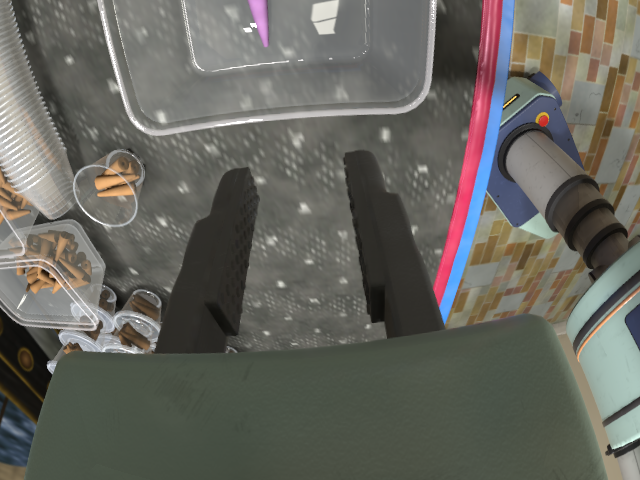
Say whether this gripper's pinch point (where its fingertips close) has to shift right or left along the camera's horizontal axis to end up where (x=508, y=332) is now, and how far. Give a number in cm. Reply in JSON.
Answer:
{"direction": "right", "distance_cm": 3.4}

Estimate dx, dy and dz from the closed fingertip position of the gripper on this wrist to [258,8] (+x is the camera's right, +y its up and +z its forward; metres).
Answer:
(-0.033, 0.123, 0.052)

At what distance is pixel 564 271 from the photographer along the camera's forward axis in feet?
5.162

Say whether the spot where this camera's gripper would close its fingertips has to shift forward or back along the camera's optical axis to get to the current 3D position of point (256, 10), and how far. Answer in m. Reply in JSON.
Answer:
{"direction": "forward", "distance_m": 0.053}

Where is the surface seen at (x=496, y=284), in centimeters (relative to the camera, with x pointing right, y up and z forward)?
(94.8, -23.9, 159.5)

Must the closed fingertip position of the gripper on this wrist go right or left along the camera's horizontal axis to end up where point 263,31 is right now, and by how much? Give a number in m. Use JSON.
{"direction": "left", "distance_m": 0.032}

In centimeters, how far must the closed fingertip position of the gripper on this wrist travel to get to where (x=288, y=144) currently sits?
15.2

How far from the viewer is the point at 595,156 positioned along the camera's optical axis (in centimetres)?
104.9

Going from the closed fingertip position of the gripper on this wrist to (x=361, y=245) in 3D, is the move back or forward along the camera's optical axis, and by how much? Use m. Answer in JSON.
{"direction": "back", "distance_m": 0.049}

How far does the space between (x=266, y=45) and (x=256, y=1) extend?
3.6cm

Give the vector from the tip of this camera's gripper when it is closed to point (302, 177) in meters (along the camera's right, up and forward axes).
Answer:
(-0.008, 0.024, 0.167)

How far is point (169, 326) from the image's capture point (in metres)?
0.067

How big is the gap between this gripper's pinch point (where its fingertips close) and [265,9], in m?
0.138

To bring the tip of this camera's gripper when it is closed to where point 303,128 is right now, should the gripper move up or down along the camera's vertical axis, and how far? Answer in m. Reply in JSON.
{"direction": "up", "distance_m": 0.059}

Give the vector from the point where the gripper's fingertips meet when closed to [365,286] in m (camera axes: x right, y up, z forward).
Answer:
(0.018, -0.044, -0.056)

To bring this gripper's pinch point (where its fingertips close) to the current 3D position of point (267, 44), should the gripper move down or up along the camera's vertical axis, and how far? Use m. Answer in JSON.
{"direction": "up", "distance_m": 0.107}

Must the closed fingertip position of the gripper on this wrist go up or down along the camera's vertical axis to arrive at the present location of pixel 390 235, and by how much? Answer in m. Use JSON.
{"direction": "down", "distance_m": 0.032}

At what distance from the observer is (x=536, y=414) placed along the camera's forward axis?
30 millimetres

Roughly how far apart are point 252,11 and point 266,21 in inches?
0.50
